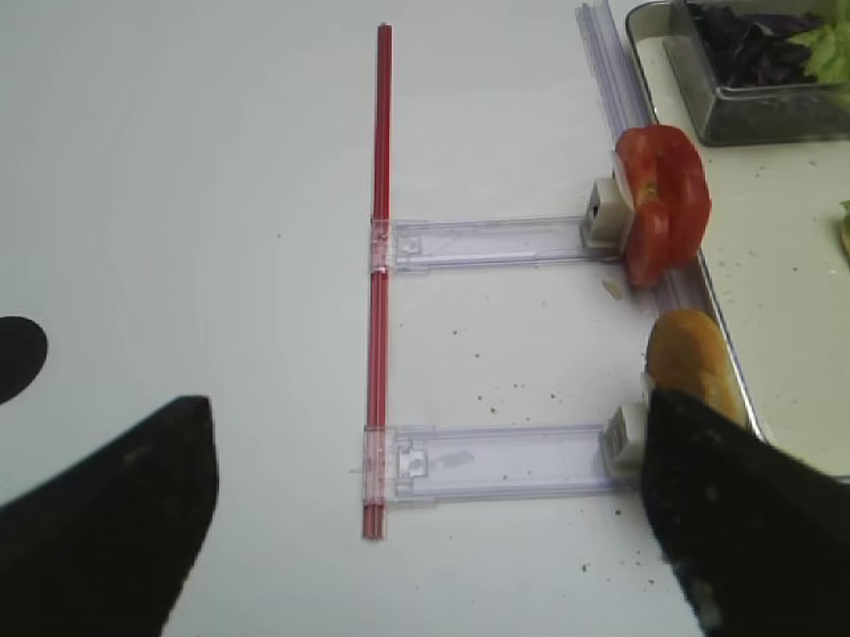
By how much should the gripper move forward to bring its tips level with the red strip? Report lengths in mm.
248 millimeters.
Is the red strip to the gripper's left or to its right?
Left.
